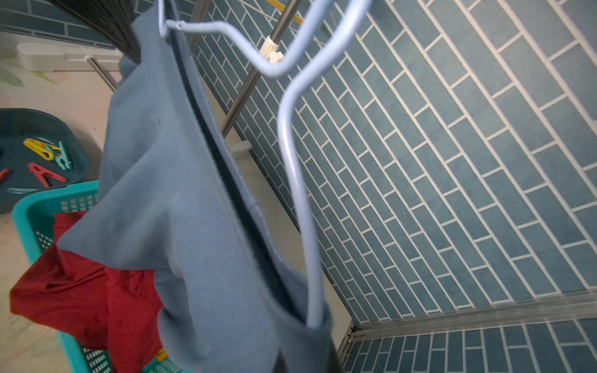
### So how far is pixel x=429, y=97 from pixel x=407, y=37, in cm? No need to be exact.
roughly 13 cm

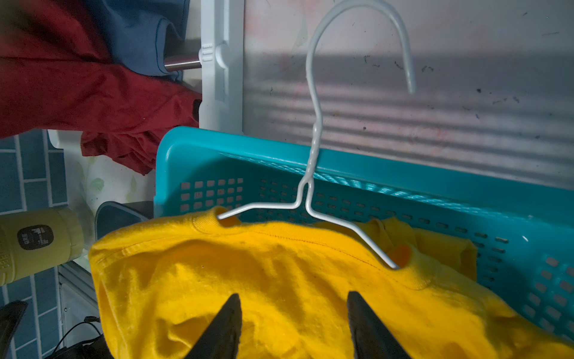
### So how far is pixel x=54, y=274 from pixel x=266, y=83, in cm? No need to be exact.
roughly 73 cm

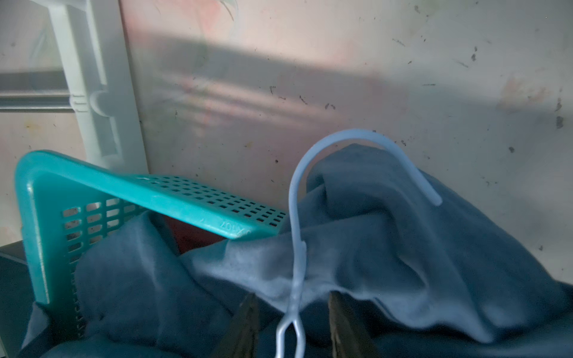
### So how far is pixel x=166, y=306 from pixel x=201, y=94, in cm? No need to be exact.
roughly 17 cm

